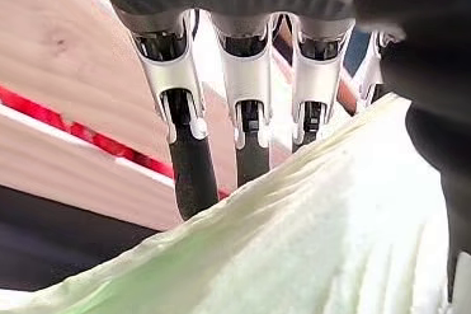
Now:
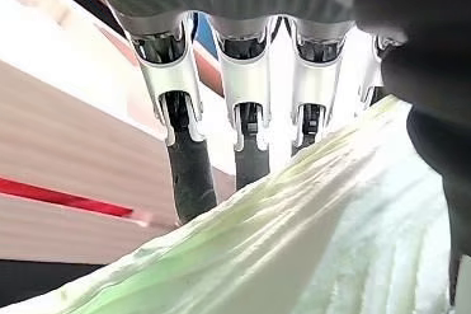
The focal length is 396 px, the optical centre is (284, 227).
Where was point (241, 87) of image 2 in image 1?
moved
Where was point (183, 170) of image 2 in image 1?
on the gripper
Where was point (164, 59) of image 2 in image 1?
on the gripper
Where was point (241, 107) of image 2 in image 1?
on the gripper
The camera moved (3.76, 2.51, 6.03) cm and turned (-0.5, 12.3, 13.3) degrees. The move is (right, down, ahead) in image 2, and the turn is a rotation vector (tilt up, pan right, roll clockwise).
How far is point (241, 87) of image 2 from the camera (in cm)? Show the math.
In image 1: it moved, so can't triangulate
Estimated depth ≈ 14.5 cm
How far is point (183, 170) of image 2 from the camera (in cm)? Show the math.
In image 1: it moves with the camera, so can't triangulate
Estimated depth ≈ 15.0 cm
